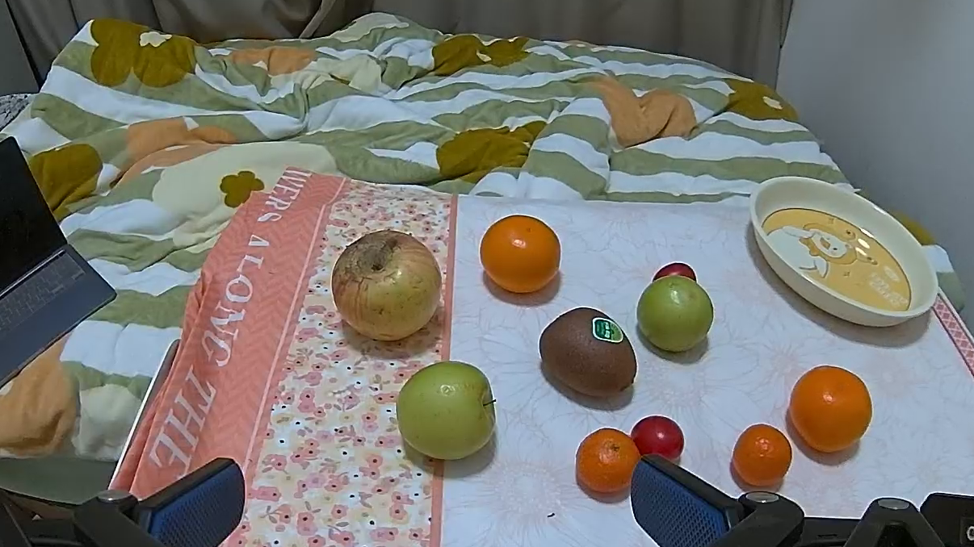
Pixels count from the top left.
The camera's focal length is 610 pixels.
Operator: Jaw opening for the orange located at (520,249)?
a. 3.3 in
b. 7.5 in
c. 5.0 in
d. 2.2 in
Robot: d
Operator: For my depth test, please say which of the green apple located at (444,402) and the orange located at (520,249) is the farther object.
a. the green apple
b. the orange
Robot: b
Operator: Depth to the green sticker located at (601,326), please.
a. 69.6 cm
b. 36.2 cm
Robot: b
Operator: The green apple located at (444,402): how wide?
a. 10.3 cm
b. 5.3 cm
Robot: b
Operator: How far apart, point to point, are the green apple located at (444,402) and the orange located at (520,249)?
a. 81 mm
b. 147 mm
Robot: b
